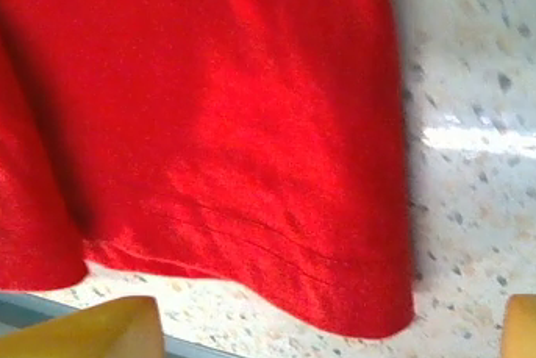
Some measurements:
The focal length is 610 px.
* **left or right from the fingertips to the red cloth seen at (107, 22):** left
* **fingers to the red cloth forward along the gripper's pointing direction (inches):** 2.9
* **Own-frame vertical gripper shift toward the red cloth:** up
